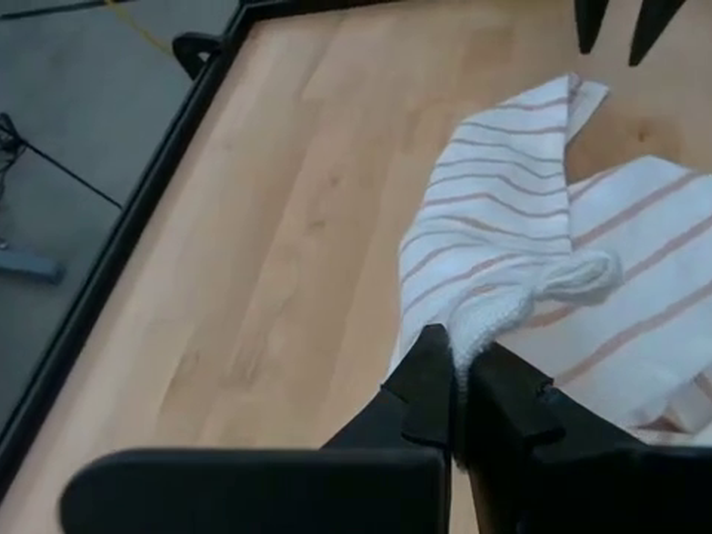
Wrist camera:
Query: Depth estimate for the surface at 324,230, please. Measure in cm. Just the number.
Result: 43.1
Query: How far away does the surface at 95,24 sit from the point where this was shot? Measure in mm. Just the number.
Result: 3166
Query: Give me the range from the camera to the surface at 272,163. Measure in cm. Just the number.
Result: 50.0
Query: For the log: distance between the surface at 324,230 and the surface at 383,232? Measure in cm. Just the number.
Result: 5.6
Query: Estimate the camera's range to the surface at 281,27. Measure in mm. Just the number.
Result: 628
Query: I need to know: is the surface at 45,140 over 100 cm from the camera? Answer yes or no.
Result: yes
